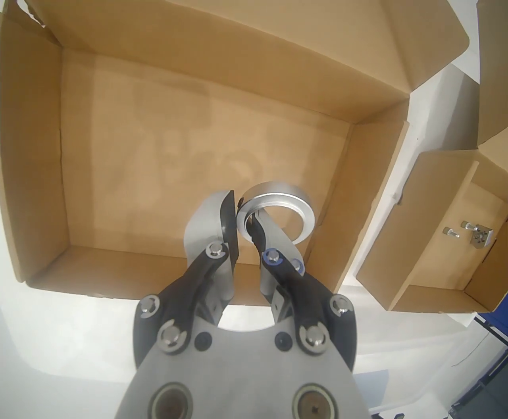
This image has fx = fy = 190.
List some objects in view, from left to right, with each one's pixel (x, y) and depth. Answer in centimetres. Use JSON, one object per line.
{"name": "open cardboard box", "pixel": [119, 118], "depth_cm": 17.9}
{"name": "metal bolt", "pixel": [150, 304], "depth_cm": 7.0}
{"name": "small metal block", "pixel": [203, 341], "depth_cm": 5.9}
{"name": "metal bolt", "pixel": [215, 248], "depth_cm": 9.4}
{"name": "metal bolt", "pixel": [272, 255], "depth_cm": 9.3}
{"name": "small metal block", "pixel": [283, 340], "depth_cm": 5.8}
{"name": "metal bolt", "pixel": [314, 335], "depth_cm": 5.6}
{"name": "metal bolt", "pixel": [339, 304], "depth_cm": 7.0}

